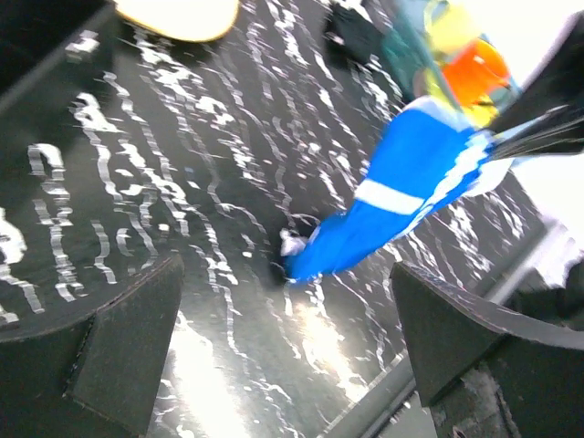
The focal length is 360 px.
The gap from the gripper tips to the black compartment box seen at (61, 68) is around twenty-nine centimetres.
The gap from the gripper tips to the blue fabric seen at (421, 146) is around twenty-three centimetres.
